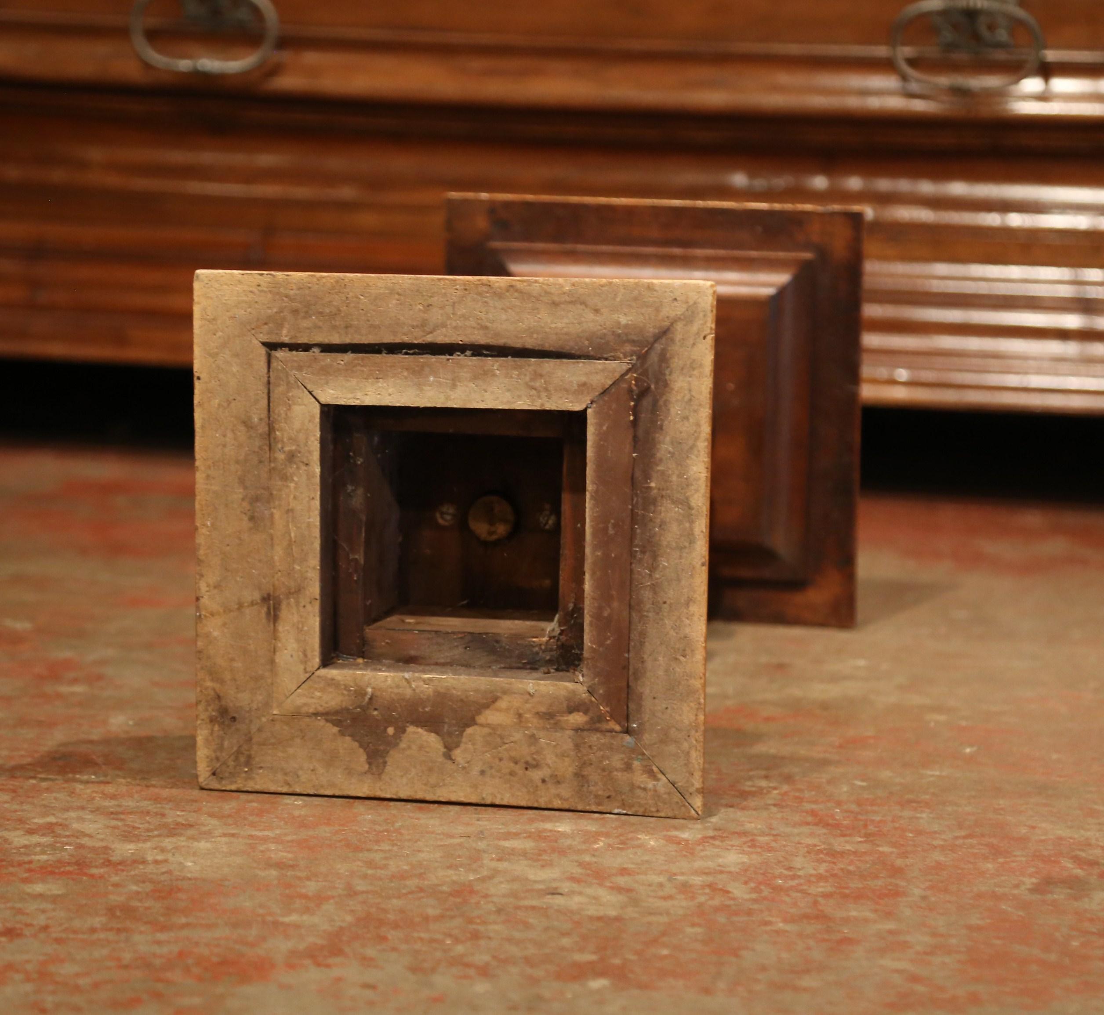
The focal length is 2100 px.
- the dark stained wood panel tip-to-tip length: 26.0 centimeters.
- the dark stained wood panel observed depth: 114.2 centimeters.
